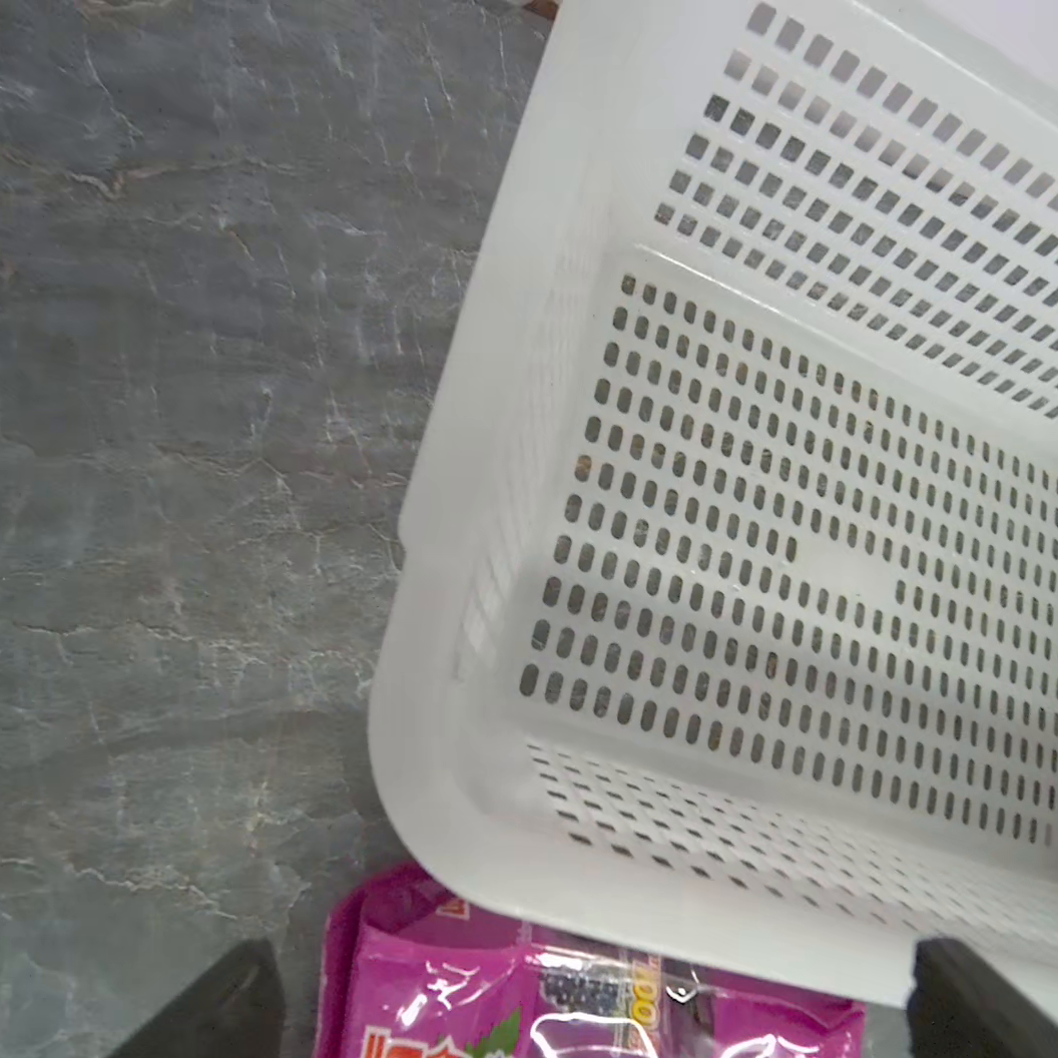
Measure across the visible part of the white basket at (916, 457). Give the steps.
Actual size ~ 26.2 cm
Edges: (877, 1000), (1055, 100)
Size in pixels = sqrt((1055 - 877)**2 + (1000 - 100)**2) = 917 px
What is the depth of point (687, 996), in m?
0.177
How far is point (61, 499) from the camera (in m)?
0.213
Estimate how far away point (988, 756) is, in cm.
30.1
